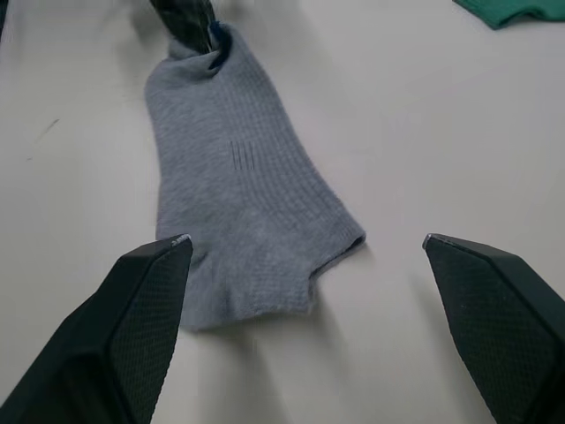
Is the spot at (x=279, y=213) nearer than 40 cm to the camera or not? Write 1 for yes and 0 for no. 1
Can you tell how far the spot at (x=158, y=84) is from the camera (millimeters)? about 224 mm
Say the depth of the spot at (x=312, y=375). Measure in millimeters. about 130 mm
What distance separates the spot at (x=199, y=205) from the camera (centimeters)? about 17 cm
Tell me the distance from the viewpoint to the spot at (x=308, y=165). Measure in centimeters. about 18 cm
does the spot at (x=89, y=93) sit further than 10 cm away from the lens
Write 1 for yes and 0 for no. 1
